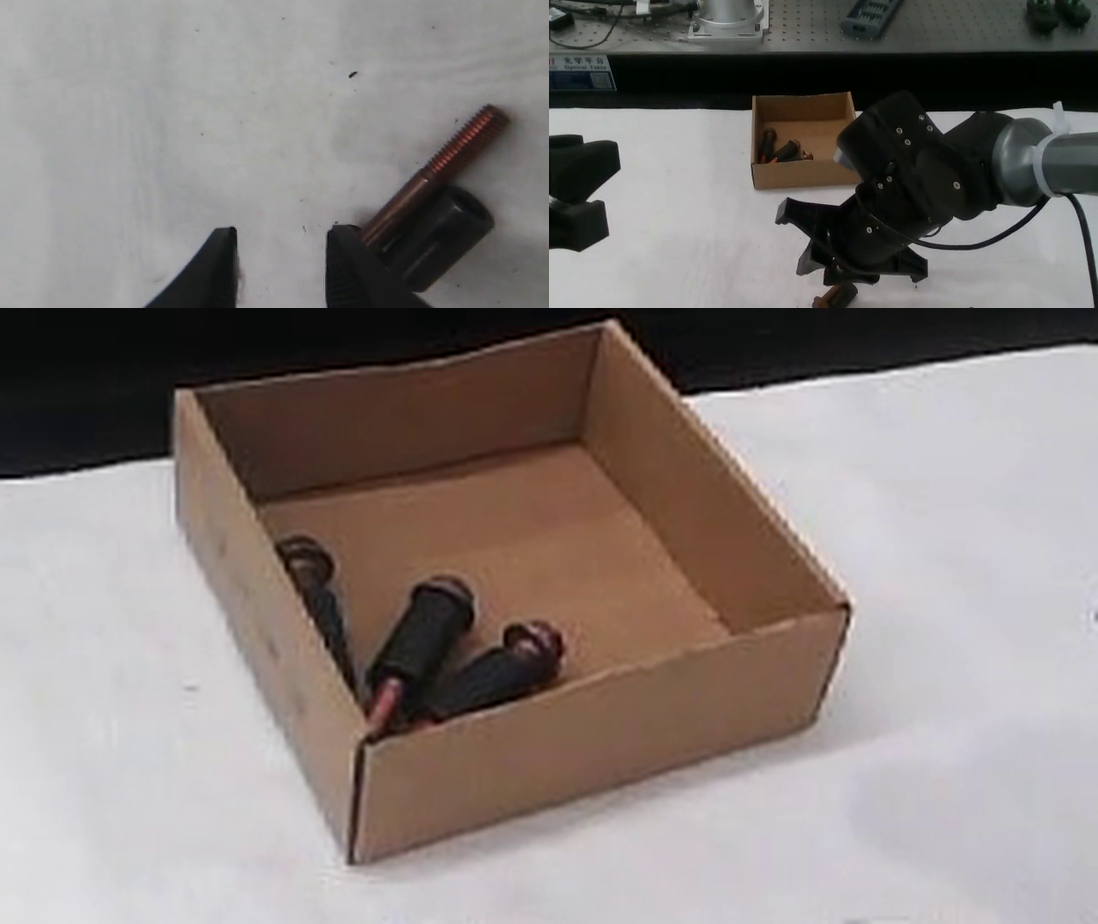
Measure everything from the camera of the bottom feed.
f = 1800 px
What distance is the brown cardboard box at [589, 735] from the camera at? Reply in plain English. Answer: Estimated at 47.8 centimetres.
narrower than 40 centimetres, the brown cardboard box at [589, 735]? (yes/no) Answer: yes
